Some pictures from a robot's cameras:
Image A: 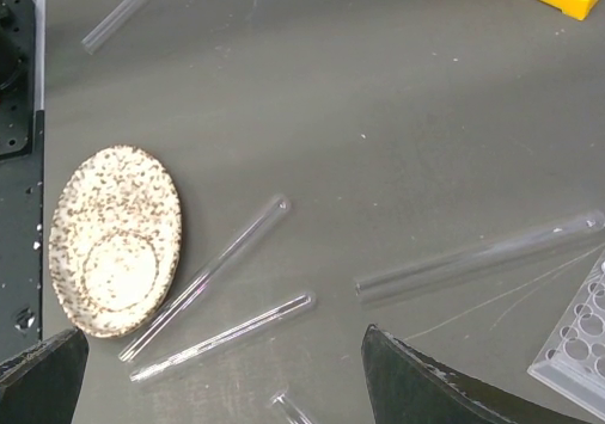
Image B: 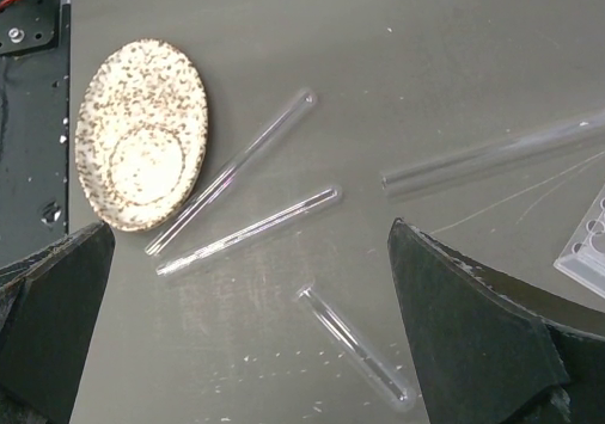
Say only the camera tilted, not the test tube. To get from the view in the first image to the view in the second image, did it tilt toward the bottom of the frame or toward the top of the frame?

Toward the bottom of the frame.

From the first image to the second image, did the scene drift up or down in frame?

Up.

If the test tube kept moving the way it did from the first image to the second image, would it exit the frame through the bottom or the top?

The top.

